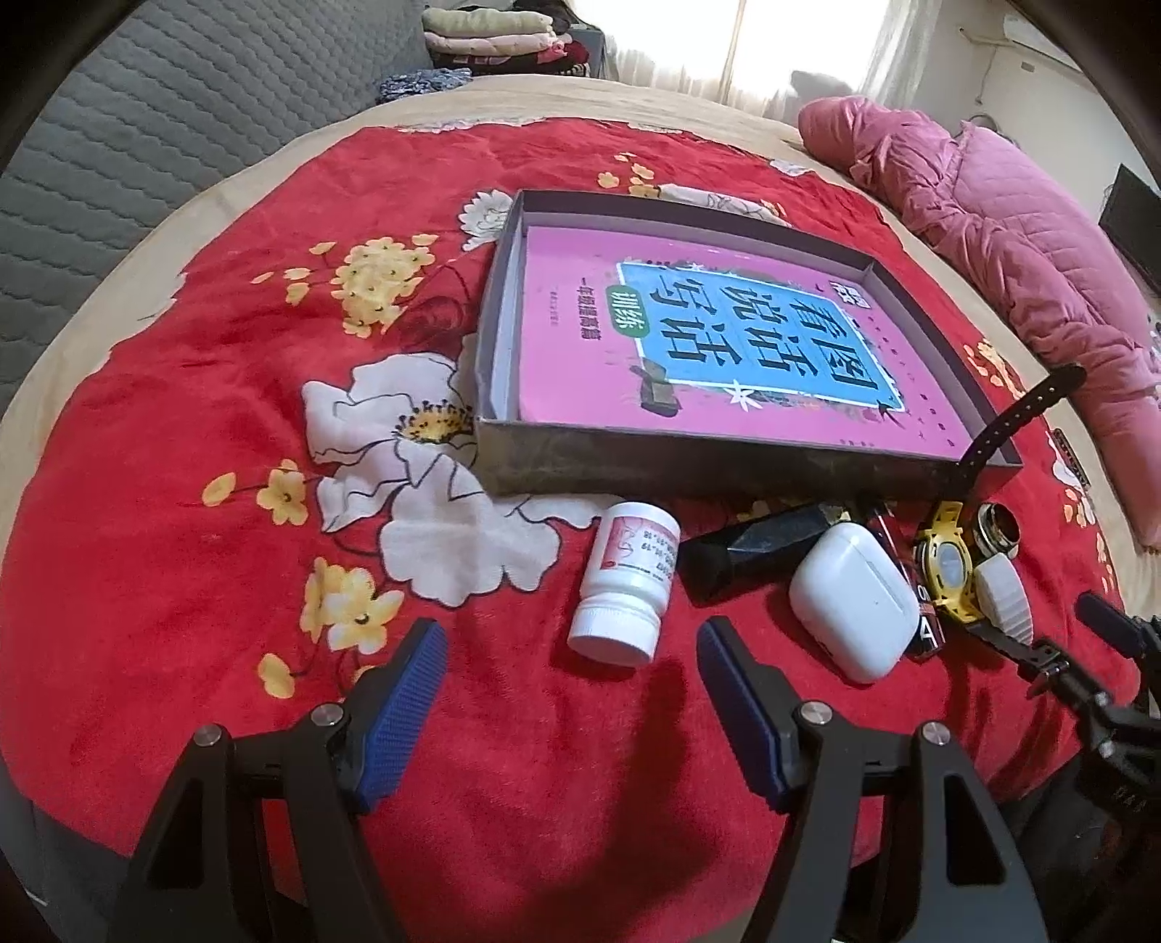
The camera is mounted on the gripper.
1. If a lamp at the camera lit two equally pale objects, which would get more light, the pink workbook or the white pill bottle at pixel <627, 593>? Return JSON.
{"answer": "the white pill bottle"}
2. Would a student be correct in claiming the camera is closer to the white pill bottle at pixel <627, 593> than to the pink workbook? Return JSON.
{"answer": "yes"}
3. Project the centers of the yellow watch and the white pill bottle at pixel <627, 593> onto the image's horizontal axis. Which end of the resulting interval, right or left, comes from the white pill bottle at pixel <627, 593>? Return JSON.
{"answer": "left"}
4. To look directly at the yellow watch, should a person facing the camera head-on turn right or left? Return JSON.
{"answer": "left"}
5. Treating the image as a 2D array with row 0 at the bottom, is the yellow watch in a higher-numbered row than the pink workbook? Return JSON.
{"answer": "no"}
